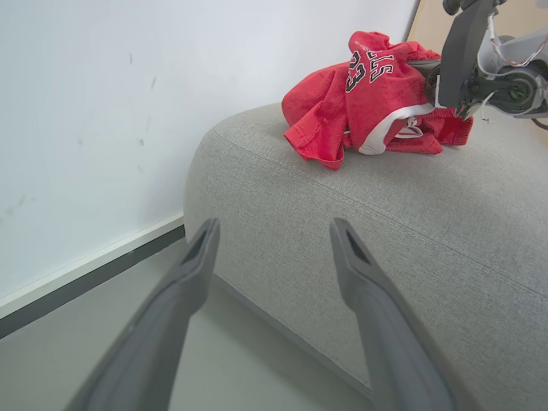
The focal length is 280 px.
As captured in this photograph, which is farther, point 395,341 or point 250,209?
point 250,209

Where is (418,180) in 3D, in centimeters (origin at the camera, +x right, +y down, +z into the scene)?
(16.5, -2.8, 31.4)

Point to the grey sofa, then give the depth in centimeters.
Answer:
(420, 239), 27.5 centimeters

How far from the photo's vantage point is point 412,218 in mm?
284

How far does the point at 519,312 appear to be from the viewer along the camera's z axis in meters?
0.237

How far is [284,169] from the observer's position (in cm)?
33.5

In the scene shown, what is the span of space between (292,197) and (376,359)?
25.9 cm

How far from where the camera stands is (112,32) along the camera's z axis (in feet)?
1.180

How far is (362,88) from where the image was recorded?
283 millimetres

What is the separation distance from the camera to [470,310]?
251 millimetres

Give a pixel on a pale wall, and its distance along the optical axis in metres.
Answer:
(20,113), 0.316 metres

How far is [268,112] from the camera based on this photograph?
1.393ft

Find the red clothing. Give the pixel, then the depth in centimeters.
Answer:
(375, 103), 27.3 centimeters

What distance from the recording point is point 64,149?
37.2 centimetres

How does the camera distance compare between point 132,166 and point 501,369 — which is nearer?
point 501,369

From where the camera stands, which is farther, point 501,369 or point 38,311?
point 38,311

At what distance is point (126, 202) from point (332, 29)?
0.703 meters

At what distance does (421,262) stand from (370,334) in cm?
22.8

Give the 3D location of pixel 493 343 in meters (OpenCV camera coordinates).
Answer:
(0.206, 0.129, 0.243)

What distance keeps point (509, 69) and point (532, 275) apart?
0.192 m
